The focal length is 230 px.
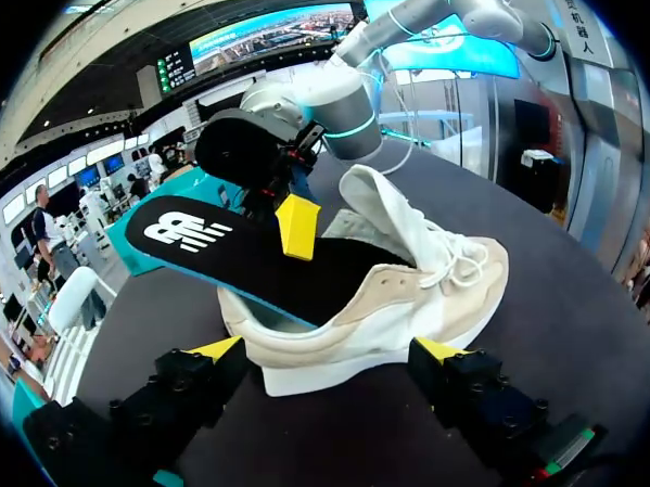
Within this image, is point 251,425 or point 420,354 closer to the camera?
point 420,354

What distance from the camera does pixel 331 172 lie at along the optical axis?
68.9cm

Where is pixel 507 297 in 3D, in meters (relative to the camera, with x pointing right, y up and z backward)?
(0.216, -0.062, -0.203)

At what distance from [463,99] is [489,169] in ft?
4.087

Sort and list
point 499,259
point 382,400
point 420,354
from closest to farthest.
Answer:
point 420,354, point 382,400, point 499,259

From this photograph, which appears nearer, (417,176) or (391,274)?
(391,274)

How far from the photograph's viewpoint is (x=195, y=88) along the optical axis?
4965 mm

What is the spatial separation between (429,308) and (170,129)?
7.877 metres

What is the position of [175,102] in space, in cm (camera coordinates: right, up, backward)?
(-464.1, 443.9, -498.5)

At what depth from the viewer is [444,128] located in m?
2.503

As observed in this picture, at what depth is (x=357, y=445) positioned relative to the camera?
127 mm

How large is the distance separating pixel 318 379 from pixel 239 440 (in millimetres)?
101

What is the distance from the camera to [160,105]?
484.8 centimetres

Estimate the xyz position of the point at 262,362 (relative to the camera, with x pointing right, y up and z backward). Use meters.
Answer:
(-0.049, -0.091, -0.154)

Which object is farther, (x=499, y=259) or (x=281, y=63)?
(x=281, y=63)

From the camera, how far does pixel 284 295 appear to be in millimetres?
133

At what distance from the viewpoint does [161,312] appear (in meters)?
0.303

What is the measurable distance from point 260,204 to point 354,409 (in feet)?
0.683

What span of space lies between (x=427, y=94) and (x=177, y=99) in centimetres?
684.7

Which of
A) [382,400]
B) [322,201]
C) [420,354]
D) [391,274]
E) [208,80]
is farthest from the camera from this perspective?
[208,80]

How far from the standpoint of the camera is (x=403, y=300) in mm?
140

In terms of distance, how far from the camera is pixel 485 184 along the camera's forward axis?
0.447 meters

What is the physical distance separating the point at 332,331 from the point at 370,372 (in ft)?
0.286
